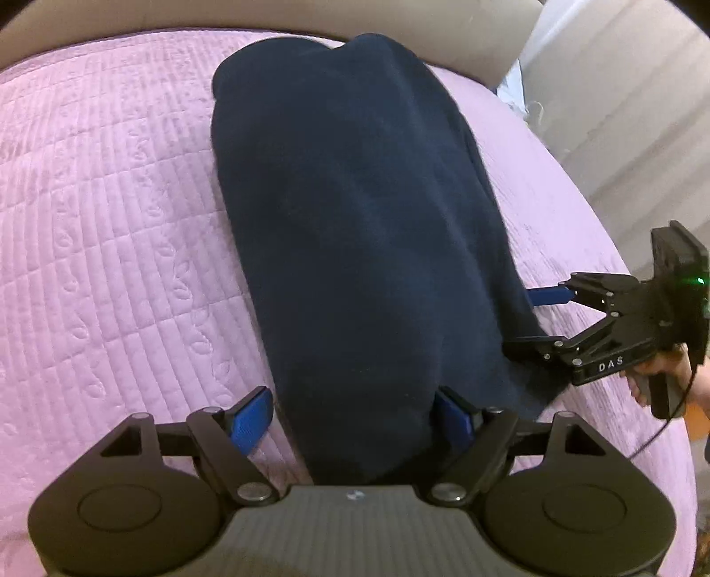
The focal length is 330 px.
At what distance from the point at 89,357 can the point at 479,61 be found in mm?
881

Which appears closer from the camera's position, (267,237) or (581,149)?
(267,237)

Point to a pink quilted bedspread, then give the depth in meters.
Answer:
[110, 248], 0.150 meters

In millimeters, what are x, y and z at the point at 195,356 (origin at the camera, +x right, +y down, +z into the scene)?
(-86, 26, 151)

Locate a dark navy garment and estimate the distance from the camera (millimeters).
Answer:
[355, 213], 146 millimeters

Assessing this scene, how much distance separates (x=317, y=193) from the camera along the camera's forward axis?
0.145 meters

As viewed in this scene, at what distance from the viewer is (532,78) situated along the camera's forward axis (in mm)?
981

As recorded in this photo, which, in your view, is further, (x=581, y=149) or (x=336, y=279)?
(x=581, y=149)

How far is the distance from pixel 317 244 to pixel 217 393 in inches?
3.42

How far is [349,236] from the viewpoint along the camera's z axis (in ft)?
0.471

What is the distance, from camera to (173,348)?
148 mm

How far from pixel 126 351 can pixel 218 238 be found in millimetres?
88

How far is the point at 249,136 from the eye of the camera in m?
0.148

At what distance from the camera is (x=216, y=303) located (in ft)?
0.553

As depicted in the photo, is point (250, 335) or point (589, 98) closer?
point (250, 335)

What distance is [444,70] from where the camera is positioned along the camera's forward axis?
59.2 centimetres

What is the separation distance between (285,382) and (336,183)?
0.303 feet

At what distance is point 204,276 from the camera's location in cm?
17.2

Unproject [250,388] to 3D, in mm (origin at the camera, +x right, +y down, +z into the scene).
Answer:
(-57, 42, 157)
